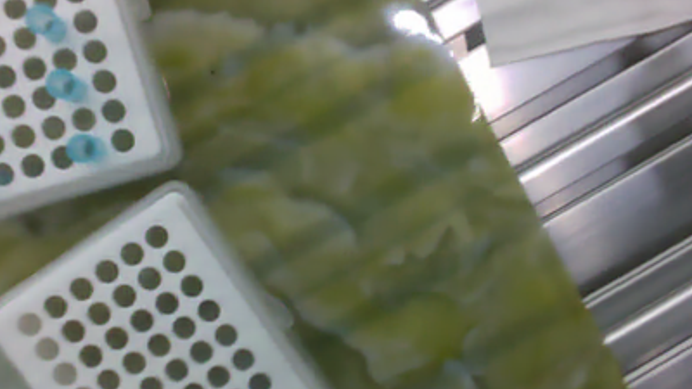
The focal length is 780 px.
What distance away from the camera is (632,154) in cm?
34.6

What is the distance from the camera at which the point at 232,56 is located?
32.1cm

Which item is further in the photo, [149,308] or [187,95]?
[187,95]

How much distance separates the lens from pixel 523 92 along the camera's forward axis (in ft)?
1.111

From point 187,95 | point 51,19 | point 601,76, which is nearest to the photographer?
point 51,19

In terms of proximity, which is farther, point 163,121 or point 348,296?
point 348,296

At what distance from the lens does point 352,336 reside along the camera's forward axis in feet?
1.088

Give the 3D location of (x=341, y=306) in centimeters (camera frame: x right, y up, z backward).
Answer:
(-0.2, -4.8, -33.0)

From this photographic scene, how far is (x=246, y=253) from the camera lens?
1.065 feet

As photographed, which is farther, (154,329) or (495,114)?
(495,114)

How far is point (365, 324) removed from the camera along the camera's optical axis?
332 millimetres

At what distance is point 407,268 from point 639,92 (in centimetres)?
12.5

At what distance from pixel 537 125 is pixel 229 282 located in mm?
154

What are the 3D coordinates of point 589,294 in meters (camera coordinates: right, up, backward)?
(0.105, -0.043, -0.346)

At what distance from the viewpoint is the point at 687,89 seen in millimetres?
348

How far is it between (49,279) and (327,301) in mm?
117

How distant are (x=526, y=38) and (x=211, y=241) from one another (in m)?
0.163

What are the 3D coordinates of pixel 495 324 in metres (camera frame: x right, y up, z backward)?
(0.064, -0.056, -0.339)

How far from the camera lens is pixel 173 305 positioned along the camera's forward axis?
26.8 cm

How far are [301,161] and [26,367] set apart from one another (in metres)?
0.133

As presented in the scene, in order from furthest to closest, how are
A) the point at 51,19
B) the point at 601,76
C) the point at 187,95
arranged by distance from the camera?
the point at 601,76, the point at 187,95, the point at 51,19

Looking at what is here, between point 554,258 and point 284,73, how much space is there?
0.140 meters

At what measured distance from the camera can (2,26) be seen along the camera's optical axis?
25.4 cm
